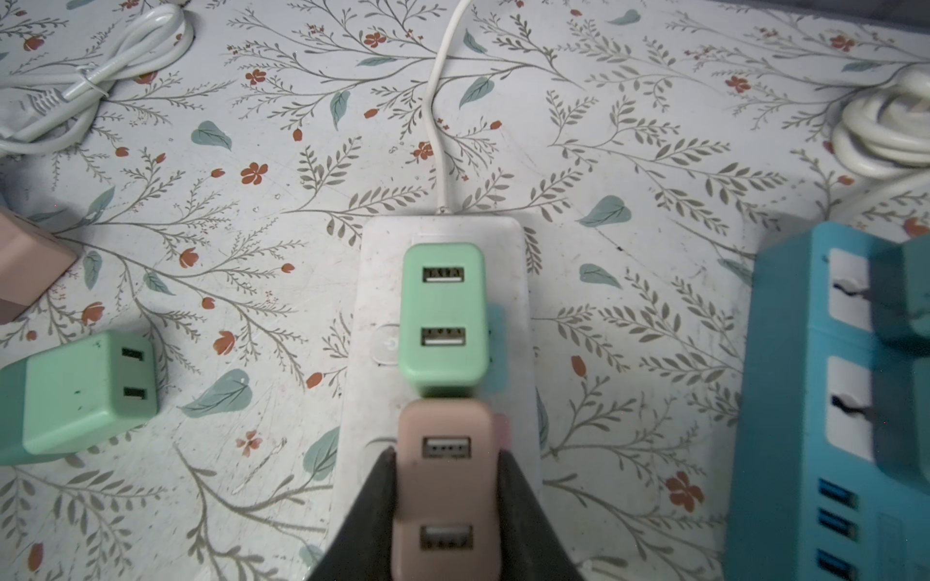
1. If someone wrongly assumed the white power strip and the green plug were equally far from the camera, would they underestimate or overestimate how big the green plug is compared with the white power strip?
Overestimate.
2. Starting at the camera, which would the arm touch after the longer straight move, the green plug or the white power strip?
The white power strip.
